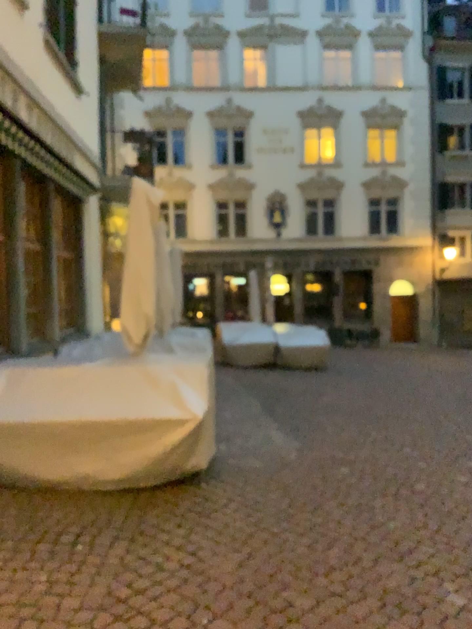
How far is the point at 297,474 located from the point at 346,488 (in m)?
0.44

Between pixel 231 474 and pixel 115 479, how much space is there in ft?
3.19

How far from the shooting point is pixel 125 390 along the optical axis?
400 cm

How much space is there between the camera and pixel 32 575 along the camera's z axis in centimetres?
269

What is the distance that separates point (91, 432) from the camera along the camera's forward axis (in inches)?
151

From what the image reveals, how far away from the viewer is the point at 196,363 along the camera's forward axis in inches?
168

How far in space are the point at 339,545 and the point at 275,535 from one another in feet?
1.26

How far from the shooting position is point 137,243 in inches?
171

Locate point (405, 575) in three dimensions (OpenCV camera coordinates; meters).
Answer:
(0.91, 1.43, 2.85)

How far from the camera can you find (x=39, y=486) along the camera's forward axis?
3.87 metres

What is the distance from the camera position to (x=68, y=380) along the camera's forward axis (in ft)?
13.3

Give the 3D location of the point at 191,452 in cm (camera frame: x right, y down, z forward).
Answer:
(-32, 108, 396)

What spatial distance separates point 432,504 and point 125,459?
2265mm

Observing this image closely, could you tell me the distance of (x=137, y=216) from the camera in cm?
432

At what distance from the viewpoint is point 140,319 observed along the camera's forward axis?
4.39 m

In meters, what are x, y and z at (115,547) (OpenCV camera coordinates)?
(-0.68, 1.36, 3.01)
